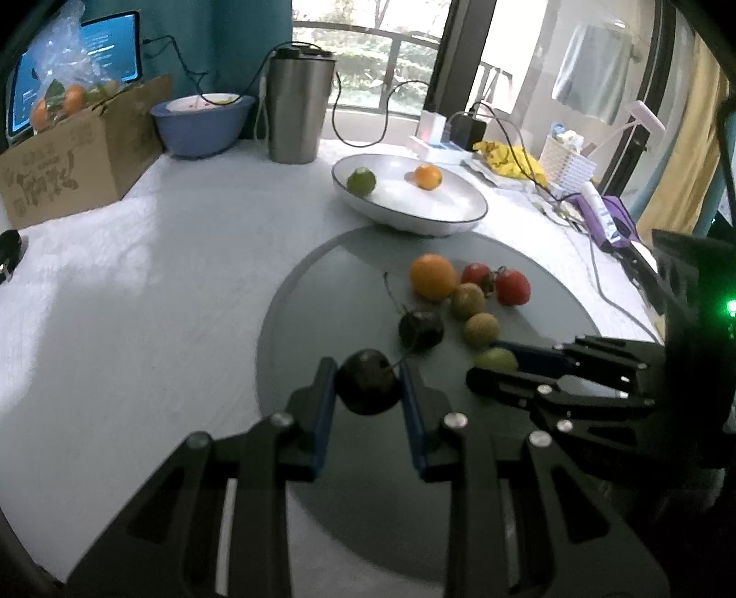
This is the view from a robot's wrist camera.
which farther the point at (127, 308) vs the dark cherry at (368, 388): The point at (127, 308)
the point at (318, 270) depth from viewpoint: 8.4 inches
depth reading for the grey round mat at (322, 299): 7.7 inches
depth of the point at (280, 82): 10.0 inches
deeper object, the point at (362, 83) vs the point at (490, 207): The point at (362, 83)
